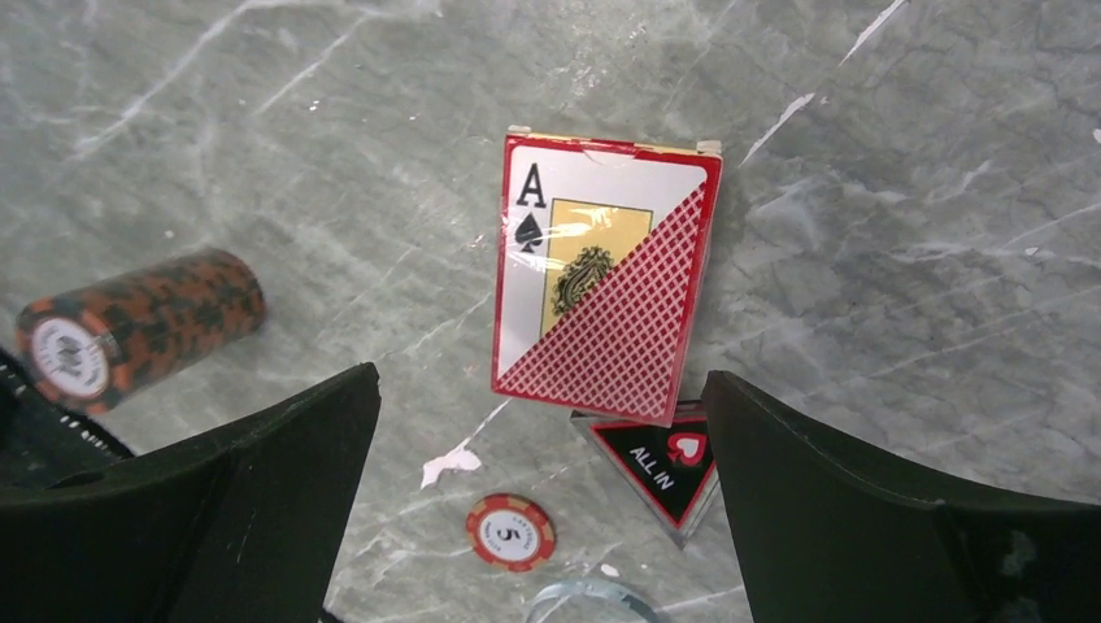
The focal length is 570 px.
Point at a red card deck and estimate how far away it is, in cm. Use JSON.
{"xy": [605, 200], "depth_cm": 17.2}
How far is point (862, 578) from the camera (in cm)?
7.1
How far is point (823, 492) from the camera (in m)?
0.082
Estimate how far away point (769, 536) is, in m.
0.103
